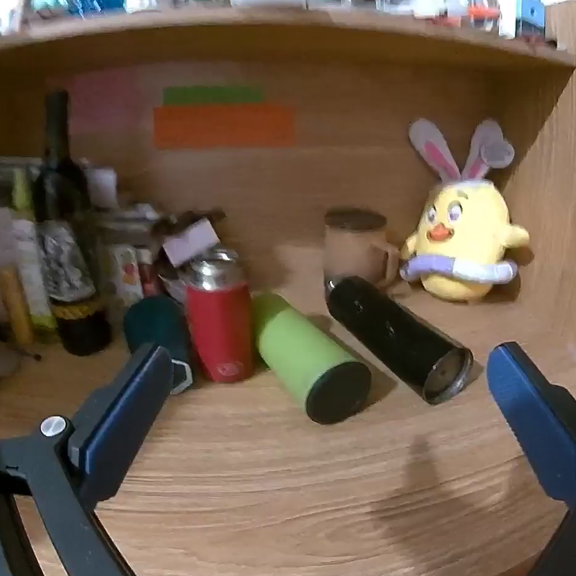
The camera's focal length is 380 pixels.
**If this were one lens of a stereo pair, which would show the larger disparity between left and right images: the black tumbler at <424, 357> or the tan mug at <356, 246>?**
The black tumbler

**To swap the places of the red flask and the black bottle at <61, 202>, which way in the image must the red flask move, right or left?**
Left

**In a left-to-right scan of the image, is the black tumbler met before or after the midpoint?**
After

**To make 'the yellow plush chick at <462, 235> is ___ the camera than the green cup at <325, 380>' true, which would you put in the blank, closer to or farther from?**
Farther from

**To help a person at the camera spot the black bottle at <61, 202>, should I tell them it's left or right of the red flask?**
Left

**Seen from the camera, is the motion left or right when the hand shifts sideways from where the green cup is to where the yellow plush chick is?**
Right

